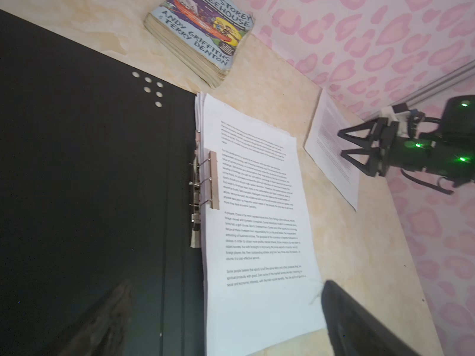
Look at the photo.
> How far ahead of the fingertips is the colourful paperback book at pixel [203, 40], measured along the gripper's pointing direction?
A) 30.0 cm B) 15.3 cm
A)
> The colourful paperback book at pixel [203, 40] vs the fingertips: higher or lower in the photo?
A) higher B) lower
A)
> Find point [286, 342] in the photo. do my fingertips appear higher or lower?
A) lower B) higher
B)
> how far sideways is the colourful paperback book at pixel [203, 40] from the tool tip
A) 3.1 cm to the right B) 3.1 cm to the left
B)
